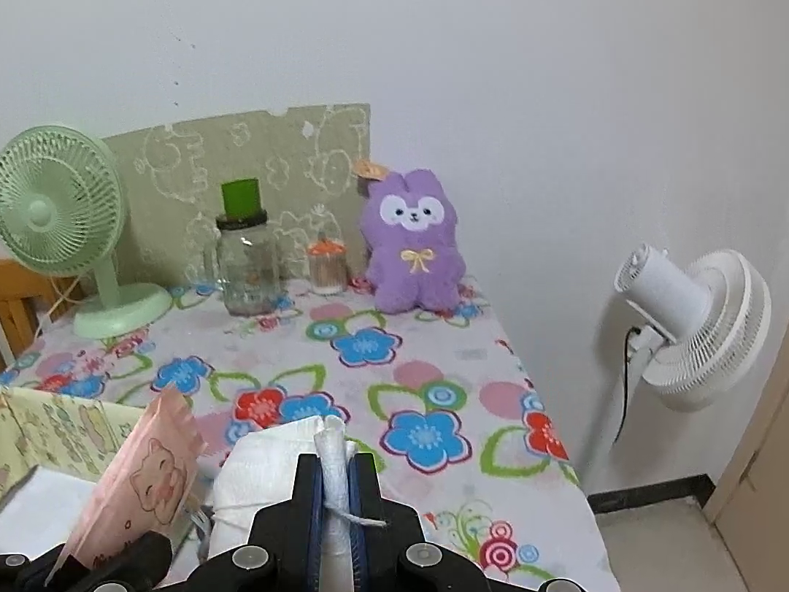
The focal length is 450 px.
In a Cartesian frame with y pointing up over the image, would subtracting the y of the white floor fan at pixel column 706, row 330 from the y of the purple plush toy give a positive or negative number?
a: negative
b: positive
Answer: b
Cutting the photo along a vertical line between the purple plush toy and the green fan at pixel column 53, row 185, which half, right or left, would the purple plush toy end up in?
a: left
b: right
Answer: b
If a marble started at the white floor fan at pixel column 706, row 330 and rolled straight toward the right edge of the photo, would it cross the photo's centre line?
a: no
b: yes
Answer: a
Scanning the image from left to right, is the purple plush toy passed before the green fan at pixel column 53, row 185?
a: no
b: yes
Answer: a
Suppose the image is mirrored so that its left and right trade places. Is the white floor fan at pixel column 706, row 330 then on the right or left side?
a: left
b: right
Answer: a
